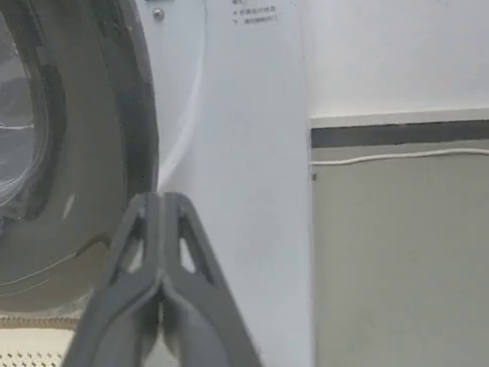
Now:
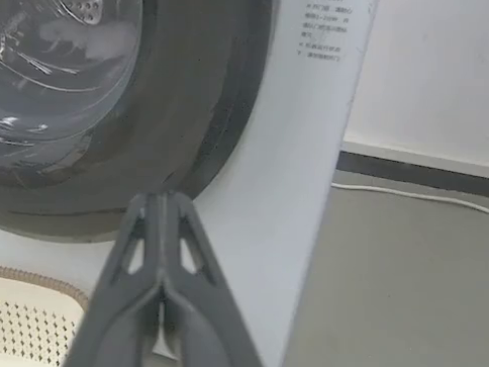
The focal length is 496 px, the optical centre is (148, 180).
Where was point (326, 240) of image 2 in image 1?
[335, 219]
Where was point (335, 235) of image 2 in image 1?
[343, 212]
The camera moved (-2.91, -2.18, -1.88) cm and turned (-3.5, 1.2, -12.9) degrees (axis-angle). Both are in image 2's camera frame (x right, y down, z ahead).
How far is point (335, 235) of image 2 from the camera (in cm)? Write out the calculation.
Match in image 1: (343, 212)
Lens distortion: small
With the camera's turn undone = (343, 212) rotated by (3.5, -1.2, 12.9) degrees = (322, 223)
Disparity in x = 322 - 335 = -13 px
Pixels from centre = 322 - 148 = 174 px
Depth = (focal length × move right - pixels from centre × move ahead) / disparity = (496 × (-2.91) - 174 × (-1.88)) / (-13) = (-1443.36 - (-327.12)) / (-13) = -1116.24 / (-13) = 85.9 cm
